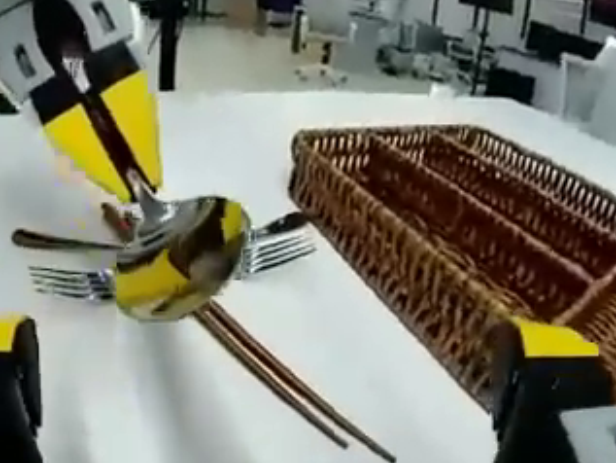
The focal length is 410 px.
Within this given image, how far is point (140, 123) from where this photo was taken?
15.2 cm

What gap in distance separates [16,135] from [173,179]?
208 millimetres

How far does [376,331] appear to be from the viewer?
23.6 cm

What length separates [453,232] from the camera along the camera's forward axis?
29.8 cm

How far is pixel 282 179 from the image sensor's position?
0.38 meters

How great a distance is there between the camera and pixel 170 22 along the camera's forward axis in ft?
2.27

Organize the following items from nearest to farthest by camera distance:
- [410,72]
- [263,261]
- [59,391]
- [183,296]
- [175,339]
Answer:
1. [183,296]
2. [59,391]
3. [175,339]
4. [263,261]
5. [410,72]

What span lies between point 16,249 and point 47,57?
0.457 feet

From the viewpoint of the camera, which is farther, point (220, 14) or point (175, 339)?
point (220, 14)

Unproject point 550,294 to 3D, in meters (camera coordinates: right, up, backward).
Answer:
(0.154, -0.048, -0.229)

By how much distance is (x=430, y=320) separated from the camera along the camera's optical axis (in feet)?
0.71

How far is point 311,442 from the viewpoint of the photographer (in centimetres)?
16.7

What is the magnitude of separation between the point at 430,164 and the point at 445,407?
0.917 ft

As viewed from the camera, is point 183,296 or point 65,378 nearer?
point 183,296

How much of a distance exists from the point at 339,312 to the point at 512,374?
0.16m

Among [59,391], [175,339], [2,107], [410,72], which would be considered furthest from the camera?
[410,72]

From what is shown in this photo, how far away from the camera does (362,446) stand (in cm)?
16.8

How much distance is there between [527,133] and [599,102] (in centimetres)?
40.0

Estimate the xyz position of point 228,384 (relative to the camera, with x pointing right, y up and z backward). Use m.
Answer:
(-0.036, -0.075, -0.186)

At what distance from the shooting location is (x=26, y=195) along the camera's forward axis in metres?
0.27

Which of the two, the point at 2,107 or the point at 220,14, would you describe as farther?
the point at 220,14

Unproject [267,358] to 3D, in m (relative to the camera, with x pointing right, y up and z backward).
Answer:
(-0.019, -0.065, -0.201)

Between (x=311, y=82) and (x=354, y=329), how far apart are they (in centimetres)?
374.4
